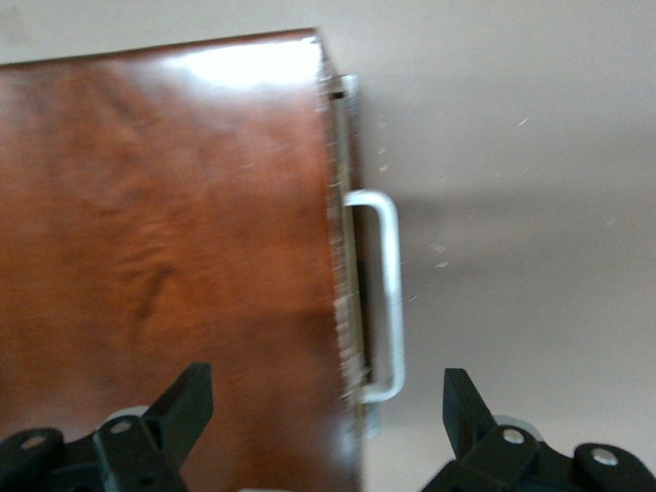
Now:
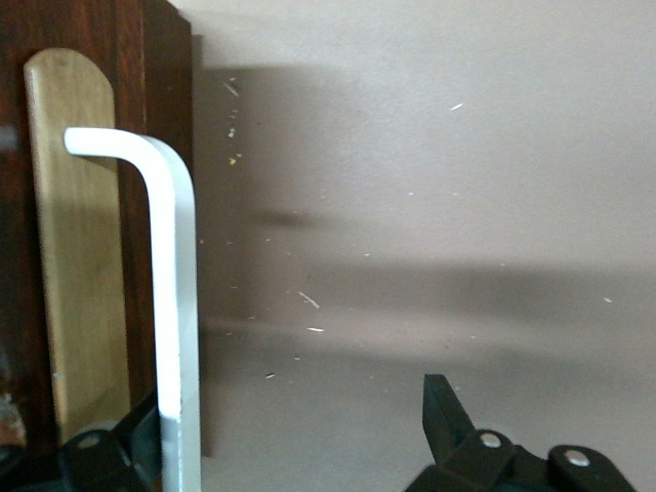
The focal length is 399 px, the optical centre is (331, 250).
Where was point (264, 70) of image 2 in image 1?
[401, 109]
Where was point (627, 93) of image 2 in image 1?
[619, 105]
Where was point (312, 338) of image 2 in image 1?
[439, 271]
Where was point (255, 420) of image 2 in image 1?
[404, 329]
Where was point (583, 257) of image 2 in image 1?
[598, 200]
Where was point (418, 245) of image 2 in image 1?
[503, 206]
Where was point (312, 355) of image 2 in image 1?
[439, 281]
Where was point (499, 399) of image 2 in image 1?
[553, 288]
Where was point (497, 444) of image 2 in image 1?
on the gripper
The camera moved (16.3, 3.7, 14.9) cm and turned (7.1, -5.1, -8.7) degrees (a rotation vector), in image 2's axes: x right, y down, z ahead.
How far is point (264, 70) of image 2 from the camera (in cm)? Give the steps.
Same point in image 1: (401, 109)
Lens distortion: small
Corrected for the turn = (401, 109) rotated by (-7.1, 5.1, 8.7) degrees = (452, 175)
Parallax in x = 452 − 264 = 188 px
Pixels from centre = 452 − 331 = 121 px
Depth = (focal length × move right − pixels from centre × move ahead) ÷ parallax = (399 × 16.3 − 121 × 14.9) ÷ 188 = (6503.7 − 1802.9) ÷ 188 = 4700.8 ÷ 188 = 25.0 cm
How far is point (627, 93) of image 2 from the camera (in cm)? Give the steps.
Same point in image 1: (619, 105)
Lens distortion: small
Corrected for the turn = (619, 105) rotated by (-7.1, 5.1, 8.7) degrees = (683, 199)
Parallax in y = 199 − 93 = 106 px
Pixels from centre = 199 − 250 = -51 px
Depth = (focal length × move down − pixels from centre × move ahead) ÷ parallax = (399 × 3.7 − (-51) × 14.9) ÷ 106 = (1476.3 − (-759.9)) ÷ 106 = 2236.2 ÷ 106 = 21.1 cm
